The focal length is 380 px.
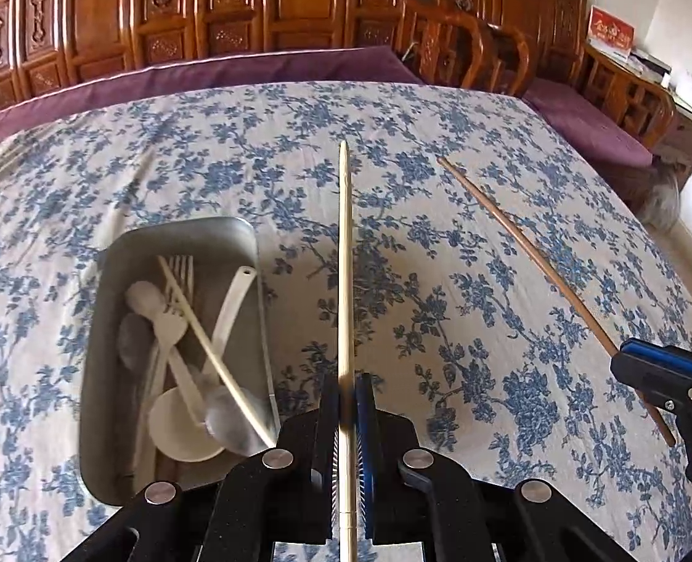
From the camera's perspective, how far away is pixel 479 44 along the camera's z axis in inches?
26.29

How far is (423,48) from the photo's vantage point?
93.8 centimetres

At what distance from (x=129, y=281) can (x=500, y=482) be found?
32.4cm

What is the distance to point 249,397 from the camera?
22.4cm

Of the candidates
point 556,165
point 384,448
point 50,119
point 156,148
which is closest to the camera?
point 384,448

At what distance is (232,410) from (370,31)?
4.143 ft

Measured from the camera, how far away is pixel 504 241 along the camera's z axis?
1.239 feet

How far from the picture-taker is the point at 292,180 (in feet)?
1.336

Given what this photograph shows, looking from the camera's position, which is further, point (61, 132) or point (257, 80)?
point (257, 80)

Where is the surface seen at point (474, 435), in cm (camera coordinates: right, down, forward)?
(9.2, 11.0, 24.4)

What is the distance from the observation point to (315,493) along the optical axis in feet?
0.239

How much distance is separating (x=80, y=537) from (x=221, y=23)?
4.256 ft

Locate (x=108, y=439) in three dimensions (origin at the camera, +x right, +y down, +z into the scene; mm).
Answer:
(-154, 102, 195)

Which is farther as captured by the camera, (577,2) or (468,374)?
(577,2)

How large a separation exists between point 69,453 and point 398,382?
0.253m

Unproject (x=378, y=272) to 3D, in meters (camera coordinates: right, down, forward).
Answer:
(0.028, -0.007, 0.333)

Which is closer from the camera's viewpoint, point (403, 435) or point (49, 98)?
point (403, 435)

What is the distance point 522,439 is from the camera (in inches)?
9.52

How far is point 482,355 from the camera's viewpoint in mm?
287

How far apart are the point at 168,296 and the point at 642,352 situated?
32.1 centimetres

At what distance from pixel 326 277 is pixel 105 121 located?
492mm

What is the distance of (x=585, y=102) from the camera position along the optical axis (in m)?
1.094

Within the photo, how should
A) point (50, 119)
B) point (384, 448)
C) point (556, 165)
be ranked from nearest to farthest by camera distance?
point (384, 448), point (556, 165), point (50, 119)
